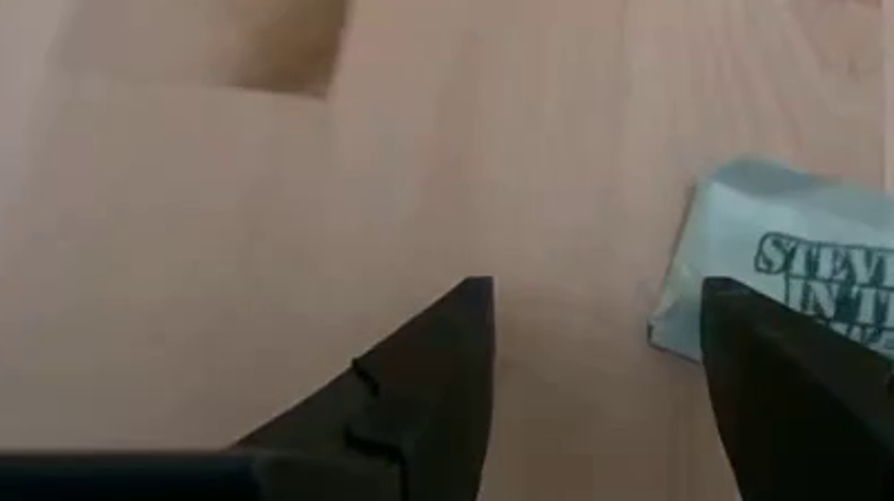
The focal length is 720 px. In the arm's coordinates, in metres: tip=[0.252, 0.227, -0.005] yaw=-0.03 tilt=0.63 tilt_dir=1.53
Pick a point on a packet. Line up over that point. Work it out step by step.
Packet: at (886, 295)
Spot straight below the gripper: (588, 306)
Error right in the picture ≈ 0.049 m
Error up in the picture ≈ 0.001 m
Picture right, in the arm's axes = (cos(yaw), sin(yaw)) = (cos(-0.03), sin(-0.03)) = (1.000, -0.030)
Picture up, in the arm's axes = (-sin(yaw), cos(yaw)) = (0.030, 1.000)
Move = error right × picture right + error up × picture up = 0.049 × (1.000, -0.030) + 0.001 × (0.030, 1.000) = (0.049, 0.000) m
Target = tip + move = (0.252, 0.227) + (0.049, 0.000) = (0.301, 0.227) m
Length of the move = √(0.049² + 0.000²) = 0.049 m
Already lined up (within 0.02 m)? 0.049 ≥ 0.02, so no
